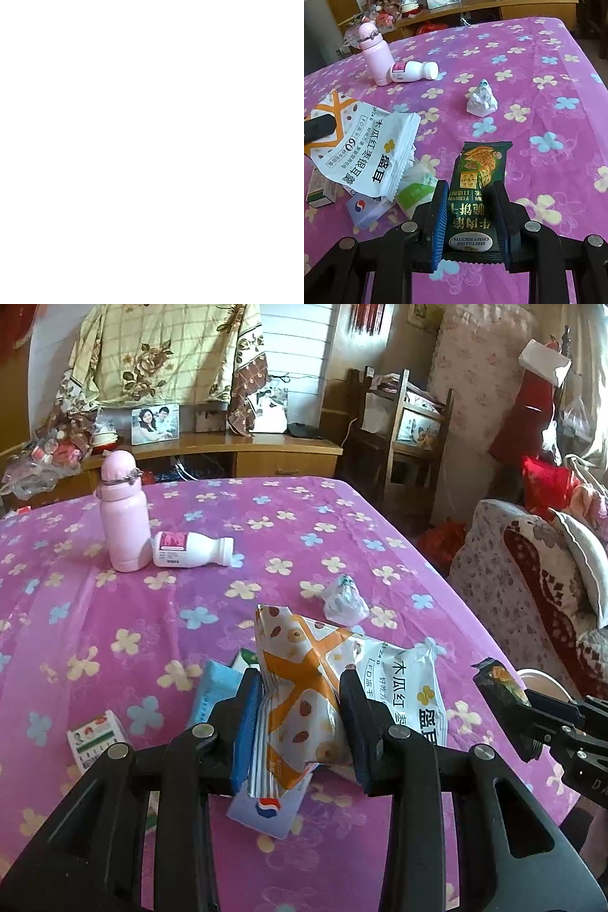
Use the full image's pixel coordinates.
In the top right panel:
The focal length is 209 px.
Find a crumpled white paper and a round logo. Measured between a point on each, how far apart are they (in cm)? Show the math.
Crumpled white paper: at (481, 101), depth ≈ 31.6 cm
Round logo: at (360, 205), depth ≈ 23.6 cm
Difference across the image ≈ 21.7 cm
Depth difference = 31.6 - 23.6 = 8.0 cm
Straight-line distance = √(difference across the image² + depth difference²) = √(21.7² + 8.0²) = 23.1 cm
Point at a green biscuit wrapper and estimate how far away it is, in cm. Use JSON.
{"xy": [481, 171], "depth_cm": 11.9}
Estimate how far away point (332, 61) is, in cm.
195.0
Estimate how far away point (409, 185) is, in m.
0.227
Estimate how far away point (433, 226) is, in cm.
7.9
